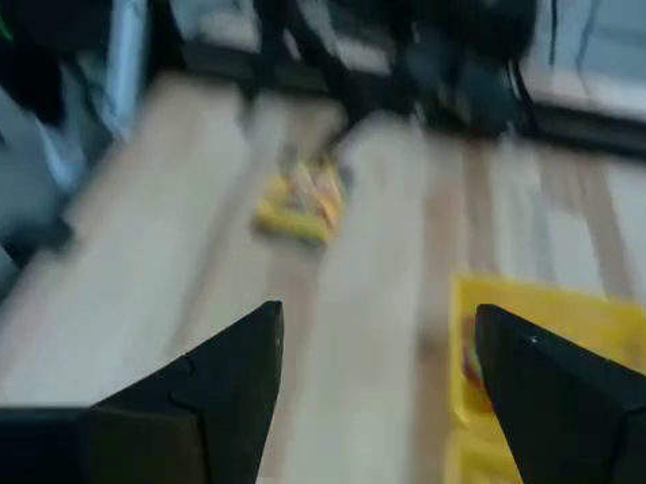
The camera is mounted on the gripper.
Am I supposed to move up or down in my camera frame to point at the yellow basket at (605, 324)?
A. down B. up
Answer:
A.
Is the yellow basket at (605, 324) on the gripper's right or left side?
A. right B. left
Answer:
A.
Distance of the yellow basket at (605, 324) from the lens?
A. 0.560 metres B. 0.901 metres C. 0.349 metres
Answer:
C.
